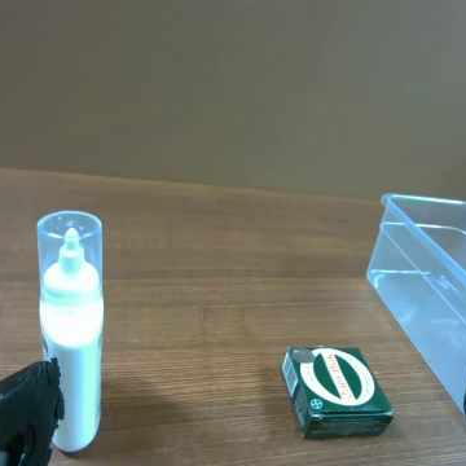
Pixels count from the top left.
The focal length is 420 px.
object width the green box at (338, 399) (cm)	6.7
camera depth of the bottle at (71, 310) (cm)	19.9
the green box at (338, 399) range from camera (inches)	11.3
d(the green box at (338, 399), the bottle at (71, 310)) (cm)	18.5
